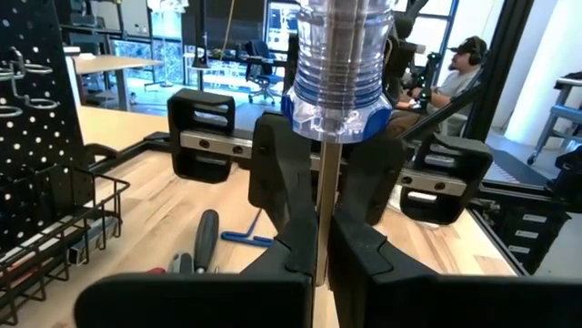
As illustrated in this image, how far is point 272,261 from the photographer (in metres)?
0.064

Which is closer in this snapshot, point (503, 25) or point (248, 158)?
point (248, 158)

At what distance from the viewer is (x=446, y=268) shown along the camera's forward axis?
422 mm

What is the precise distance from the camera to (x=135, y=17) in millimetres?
4366

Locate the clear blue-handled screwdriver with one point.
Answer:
(336, 63)

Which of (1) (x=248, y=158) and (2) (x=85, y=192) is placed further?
(2) (x=85, y=192)

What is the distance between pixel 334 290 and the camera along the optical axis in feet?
0.280

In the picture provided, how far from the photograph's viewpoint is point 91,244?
0.344 metres

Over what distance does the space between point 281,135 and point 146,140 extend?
2.220 feet

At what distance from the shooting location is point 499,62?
540mm

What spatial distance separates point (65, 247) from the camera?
1.040ft

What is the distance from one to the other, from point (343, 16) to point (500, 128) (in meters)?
4.467

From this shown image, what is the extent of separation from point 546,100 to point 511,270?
377.8cm

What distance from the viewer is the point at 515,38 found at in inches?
20.53

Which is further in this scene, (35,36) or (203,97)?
(35,36)

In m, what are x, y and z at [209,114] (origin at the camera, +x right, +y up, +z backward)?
(-0.051, 0.031, -0.176)

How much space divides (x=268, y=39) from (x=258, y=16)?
0.366m

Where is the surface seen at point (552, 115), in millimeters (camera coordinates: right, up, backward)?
(2538, 505, -2863)
